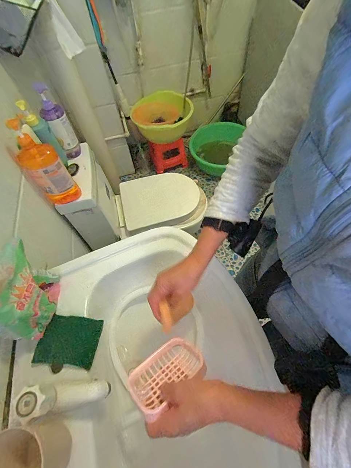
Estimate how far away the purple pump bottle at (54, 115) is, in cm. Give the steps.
Endpoints: (33, 84), (79, 155)
Real size ≈ 31.6 cm
Apparent size = √((79 - 33)² + (155 - 84)²) = 85 px
Focal length ≈ 220 px
Depth = focal length × real size / apparent size = 220 × 31.6 / 85 = 81.8 cm
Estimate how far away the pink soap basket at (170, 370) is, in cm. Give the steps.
Endpoints: (193, 346), (136, 405)
Real size ≈ 13.9 cm
Apparent size = √((193 - 136)² + (405 - 346)²) = 82 px
Depth = focal length × real size / apparent size = 220 × 13.9 / 82 = 37.3 cm
